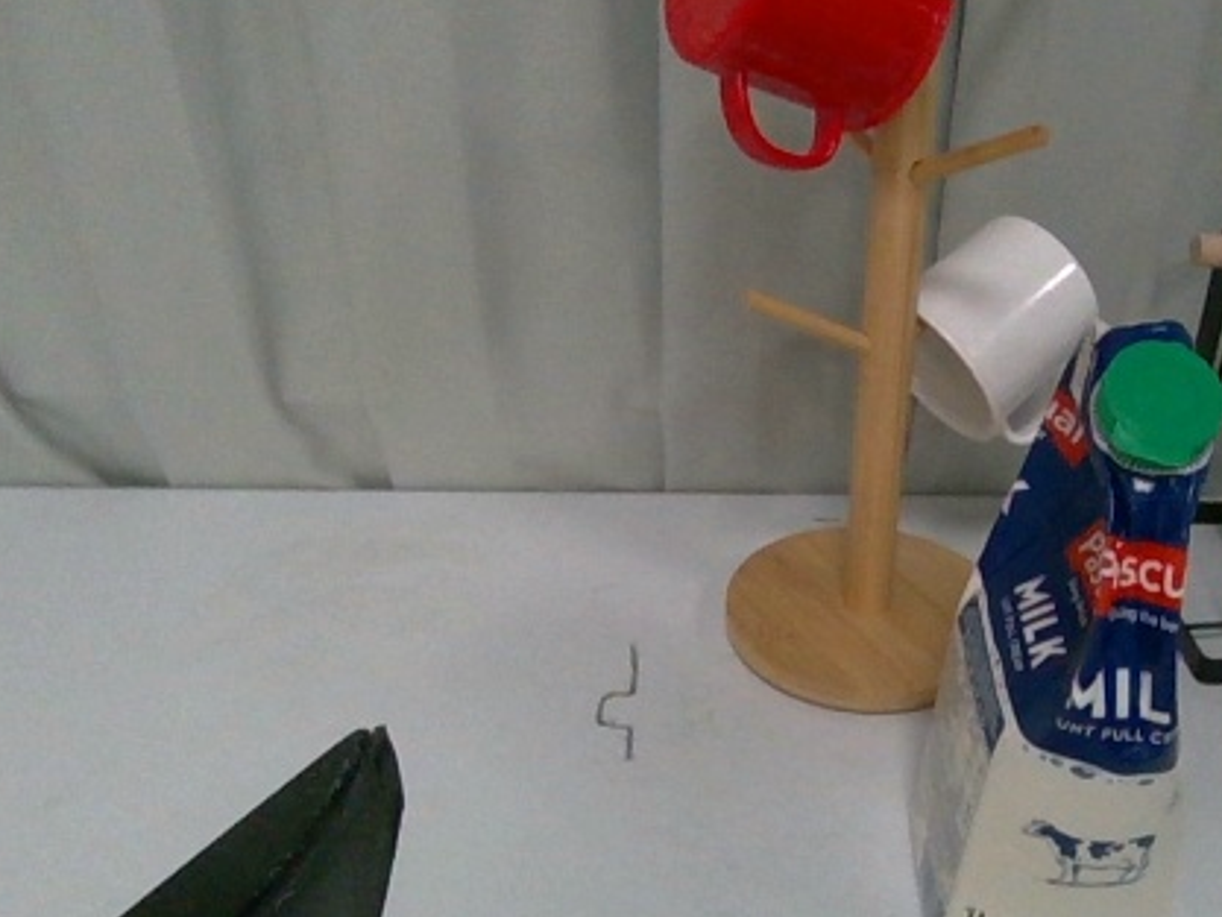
the green cap width estimate = 0.029 m.
deeper object, the green cap vs the cup at (1006, 303) = The cup.
